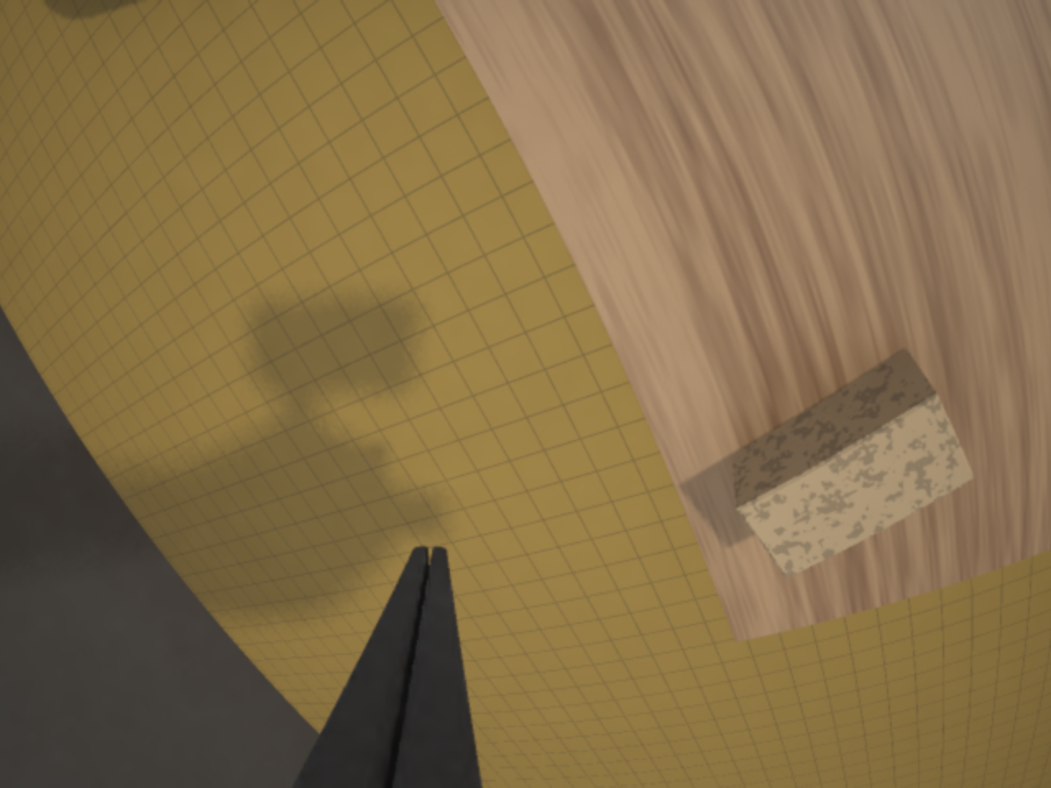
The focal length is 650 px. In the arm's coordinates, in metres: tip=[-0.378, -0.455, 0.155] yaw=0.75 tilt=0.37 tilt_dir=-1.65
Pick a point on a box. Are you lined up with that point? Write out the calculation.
Box: at (849, 467)
Where the gripper would land: (549, 327)
Offset right in the image ≈ 0.086 m
Offset up in the image ≈ -0.013 m
Image right, in the arm's axes = (cos(yaw), sin(yaw)) = (cos(0.75), sin(0.75)) = (0.732, 0.682)
Image up, in the arm's axes = (-sin(yaw), cos(yaw)) = (-0.682, 0.732)
Move = offset right · image right + offset up · image up = 0.086 · (0.732, 0.682) + (-0.013) · (-0.682, 0.732) = (0.072, 0.049) m
New position = tip + move = (-0.378, -0.455) + (0.072, 0.049) = (-0.306, -0.406) m
Length of the move = √(0.072² + 0.049²) = 0.087 m
Lined up (within 0.02 m)? 0.087 ≥ 0.02, so no
